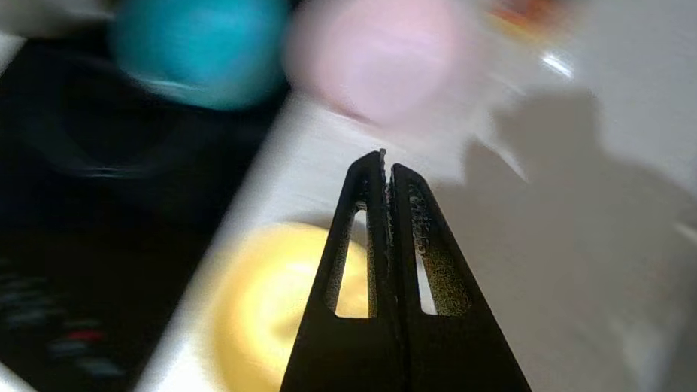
farther target (the spot at pixel 643,14, the spot at pixel 537,350) ... The spot at pixel 643,14
farther target (the spot at pixel 627,107, the spot at pixel 625,360) ... The spot at pixel 627,107
distance between the spot at pixel 537,350 and the spot at pixel 643,14 ... 10 in
the spot at pixel 160,54 observed depth ... 15 in
